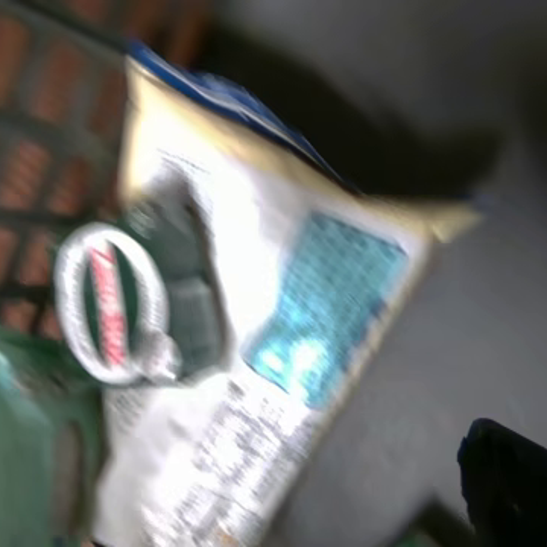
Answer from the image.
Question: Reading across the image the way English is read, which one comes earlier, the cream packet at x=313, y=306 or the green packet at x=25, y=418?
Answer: the green packet

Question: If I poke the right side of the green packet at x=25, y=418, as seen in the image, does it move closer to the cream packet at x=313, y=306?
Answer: no

